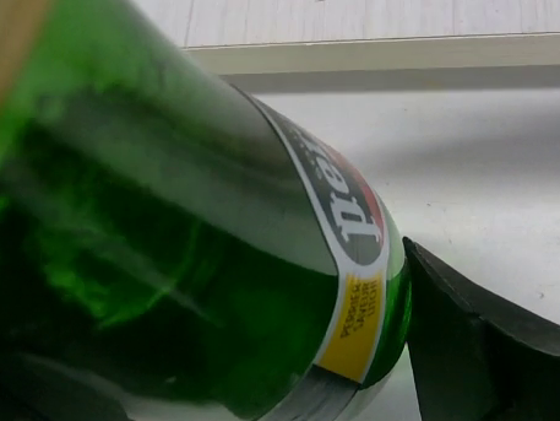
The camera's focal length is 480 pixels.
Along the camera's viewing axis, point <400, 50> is 5.4 in out.
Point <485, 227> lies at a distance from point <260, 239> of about 5.0 in.
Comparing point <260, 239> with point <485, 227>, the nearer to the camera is point <260, 239>.
